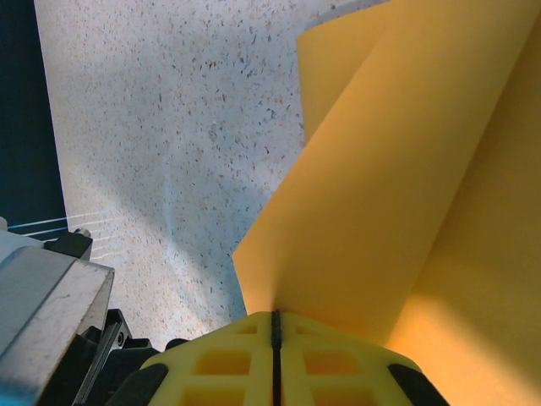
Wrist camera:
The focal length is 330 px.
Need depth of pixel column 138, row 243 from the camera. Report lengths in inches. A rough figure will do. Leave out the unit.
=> 11
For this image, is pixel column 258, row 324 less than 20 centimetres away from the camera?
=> Yep.
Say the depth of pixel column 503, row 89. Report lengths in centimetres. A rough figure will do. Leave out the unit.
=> 7
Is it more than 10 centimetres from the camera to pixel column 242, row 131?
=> Yep.
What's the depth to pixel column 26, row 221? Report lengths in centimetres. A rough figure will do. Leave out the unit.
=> 55
